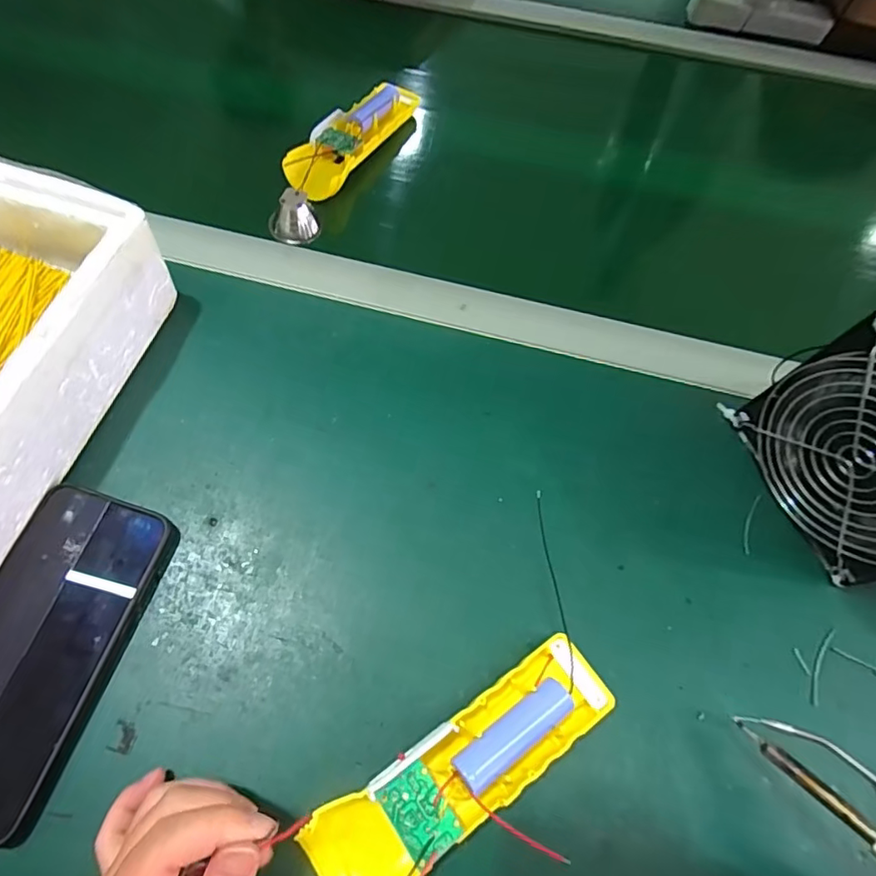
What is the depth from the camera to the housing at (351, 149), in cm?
46.3
